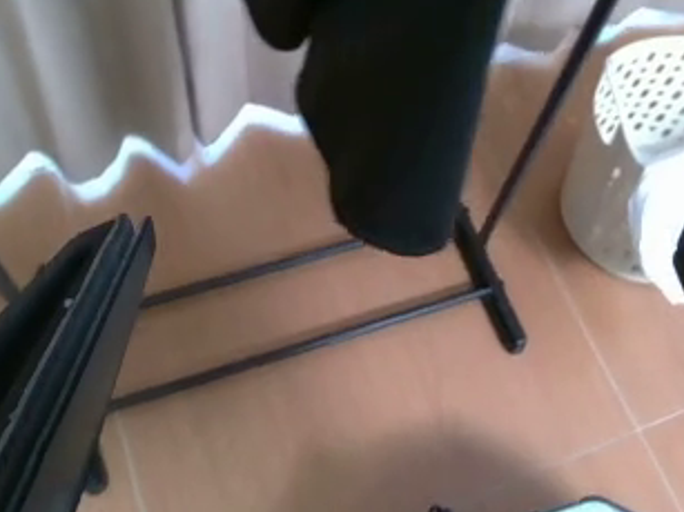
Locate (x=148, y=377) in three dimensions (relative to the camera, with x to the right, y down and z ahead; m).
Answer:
(-0.337, 0.211, 1.273)

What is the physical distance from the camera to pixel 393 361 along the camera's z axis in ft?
4.341

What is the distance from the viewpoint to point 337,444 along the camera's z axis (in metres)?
1.248

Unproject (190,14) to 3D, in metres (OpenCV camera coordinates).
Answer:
(-0.233, -0.372, 1.132)

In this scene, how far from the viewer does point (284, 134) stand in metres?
1.526

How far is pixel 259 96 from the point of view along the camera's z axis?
1.469m

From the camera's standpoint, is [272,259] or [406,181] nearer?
[406,181]

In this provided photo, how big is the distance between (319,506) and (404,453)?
0.170m

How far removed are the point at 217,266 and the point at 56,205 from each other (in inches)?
13.12

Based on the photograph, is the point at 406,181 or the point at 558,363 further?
the point at 558,363

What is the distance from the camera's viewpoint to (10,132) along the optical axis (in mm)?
1287

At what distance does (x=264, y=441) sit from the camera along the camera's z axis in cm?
123.9

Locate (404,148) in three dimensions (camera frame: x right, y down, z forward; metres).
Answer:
(0.050, -0.087, 0.588)

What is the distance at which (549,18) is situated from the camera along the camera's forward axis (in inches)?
62.22

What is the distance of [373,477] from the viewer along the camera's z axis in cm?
122.7

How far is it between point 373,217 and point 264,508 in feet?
2.317

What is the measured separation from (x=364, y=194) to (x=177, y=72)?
2.264ft

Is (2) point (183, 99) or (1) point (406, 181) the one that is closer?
(1) point (406, 181)

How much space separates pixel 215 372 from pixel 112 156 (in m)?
0.477

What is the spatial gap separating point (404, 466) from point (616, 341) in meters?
0.479

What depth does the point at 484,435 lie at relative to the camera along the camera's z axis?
127.5 cm
